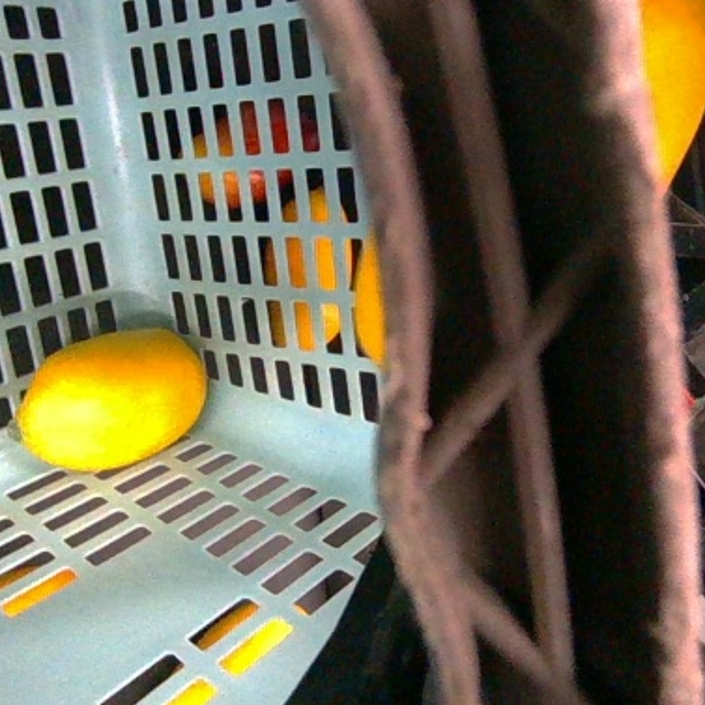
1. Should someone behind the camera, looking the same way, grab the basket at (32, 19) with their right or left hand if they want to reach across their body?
right
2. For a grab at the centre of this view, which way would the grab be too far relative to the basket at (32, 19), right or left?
right
